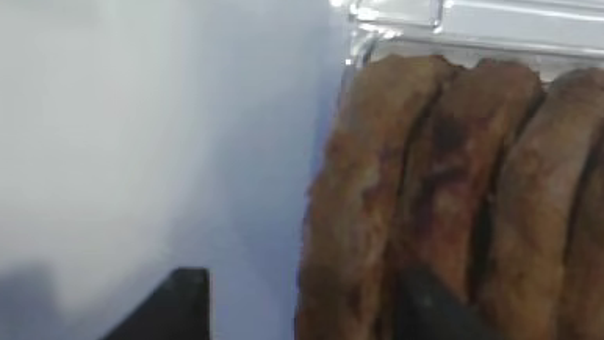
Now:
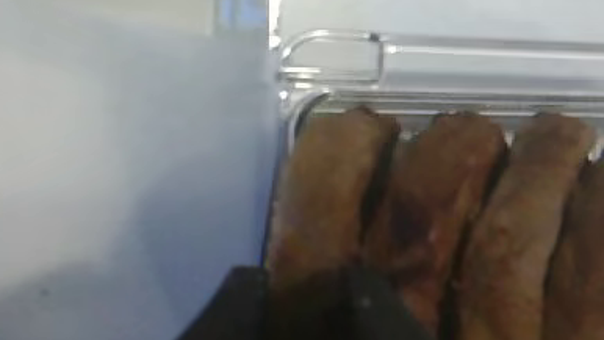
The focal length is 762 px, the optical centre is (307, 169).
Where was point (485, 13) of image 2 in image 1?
out of view
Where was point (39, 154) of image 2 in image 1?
[134, 95]
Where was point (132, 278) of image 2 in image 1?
[208, 207]
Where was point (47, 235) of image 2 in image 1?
[138, 166]
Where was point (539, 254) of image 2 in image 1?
[568, 179]
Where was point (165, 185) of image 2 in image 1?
[239, 127]
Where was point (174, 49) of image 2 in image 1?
[251, 7]
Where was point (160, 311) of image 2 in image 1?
[232, 238]
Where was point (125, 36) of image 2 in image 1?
out of view
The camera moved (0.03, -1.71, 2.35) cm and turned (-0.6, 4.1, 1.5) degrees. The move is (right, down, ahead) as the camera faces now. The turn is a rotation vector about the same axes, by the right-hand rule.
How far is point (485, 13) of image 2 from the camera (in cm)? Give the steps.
Same point in image 1: out of view, so can't triangulate
Estimated depth ≈ 20.6 cm
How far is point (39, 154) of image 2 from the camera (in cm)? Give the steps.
Same point in image 1: (134, 95)
Lens distortion: small
Corrected for the turn = (134, 95) rotated by (0.6, -4.1, -1.5) degrees = (73, 91)
Shift in y = 91 - 154 = -63 px
Pixels from centre = 91 - 169 = -78 px
Depth = (focal length · move down - pixels from centre · move ahead) / shift = (762 · (-1.71) - (-78) · 2.35) / (-63) = (-1303.02 - (-183.3)) / (-63) = -1119.72 / (-63) = 17.8 cm
